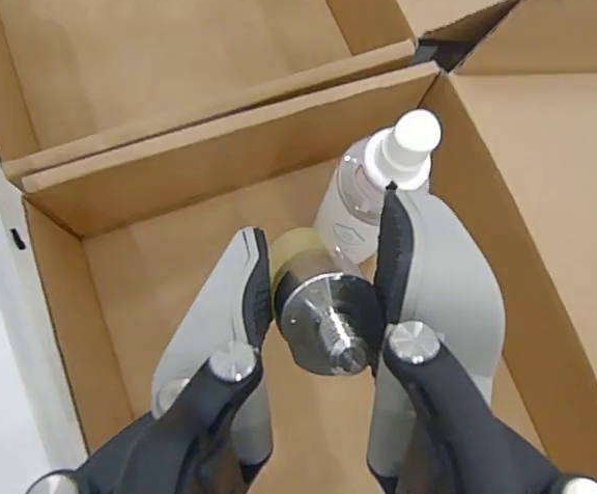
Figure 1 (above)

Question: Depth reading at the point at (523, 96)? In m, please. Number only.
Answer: 0.275

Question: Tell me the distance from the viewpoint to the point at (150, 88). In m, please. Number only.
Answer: 0.311

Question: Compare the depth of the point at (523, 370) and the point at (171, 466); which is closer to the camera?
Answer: point at (171, 466)

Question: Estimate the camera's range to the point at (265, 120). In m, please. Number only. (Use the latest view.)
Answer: 0.241

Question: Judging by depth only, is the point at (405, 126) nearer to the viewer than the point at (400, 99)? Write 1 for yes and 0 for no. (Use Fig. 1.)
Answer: 1

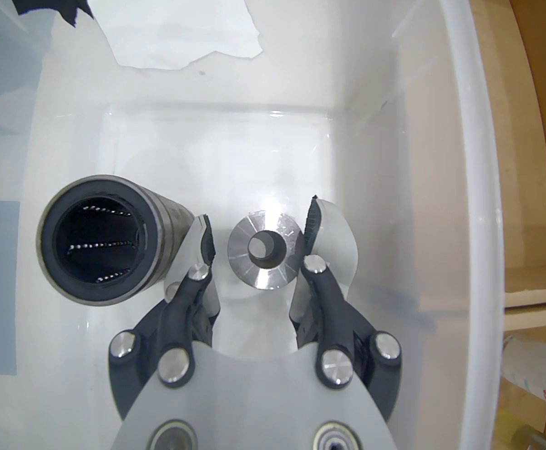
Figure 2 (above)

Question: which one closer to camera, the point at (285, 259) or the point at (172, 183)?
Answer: point at (285, 259)

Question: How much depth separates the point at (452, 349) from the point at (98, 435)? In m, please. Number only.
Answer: 0.068

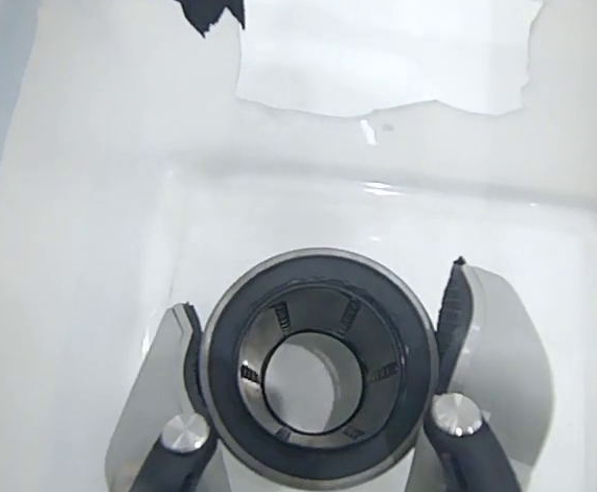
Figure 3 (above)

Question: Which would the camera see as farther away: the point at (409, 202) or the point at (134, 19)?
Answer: point at (409, 202)

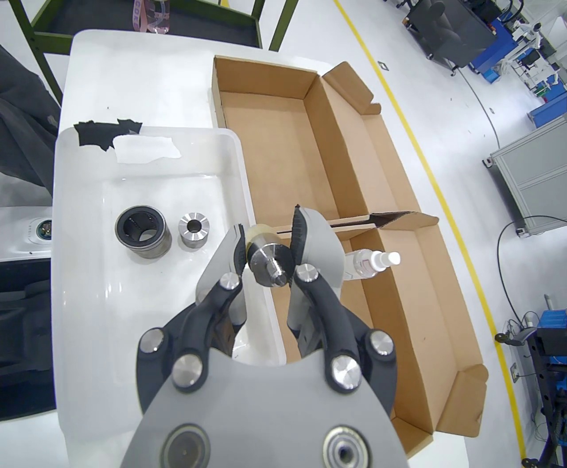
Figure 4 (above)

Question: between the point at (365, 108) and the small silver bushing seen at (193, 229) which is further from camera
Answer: point at (365, 108)

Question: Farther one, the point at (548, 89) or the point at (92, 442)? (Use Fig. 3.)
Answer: point at (92, 442)

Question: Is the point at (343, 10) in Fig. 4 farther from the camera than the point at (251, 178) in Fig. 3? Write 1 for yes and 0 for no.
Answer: 1

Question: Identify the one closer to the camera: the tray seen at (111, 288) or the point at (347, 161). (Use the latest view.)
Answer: tray seen at (111, 288)

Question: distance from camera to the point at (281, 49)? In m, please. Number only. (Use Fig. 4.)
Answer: 1.490

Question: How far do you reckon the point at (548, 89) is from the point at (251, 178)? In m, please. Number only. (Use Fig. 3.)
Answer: 0.105

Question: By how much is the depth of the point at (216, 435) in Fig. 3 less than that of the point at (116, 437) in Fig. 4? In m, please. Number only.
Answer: 0.127

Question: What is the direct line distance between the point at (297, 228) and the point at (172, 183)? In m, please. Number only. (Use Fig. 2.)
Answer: 0.100

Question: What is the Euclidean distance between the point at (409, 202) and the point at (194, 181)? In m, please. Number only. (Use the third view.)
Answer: 0.081

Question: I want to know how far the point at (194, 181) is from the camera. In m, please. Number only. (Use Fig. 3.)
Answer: 0.193

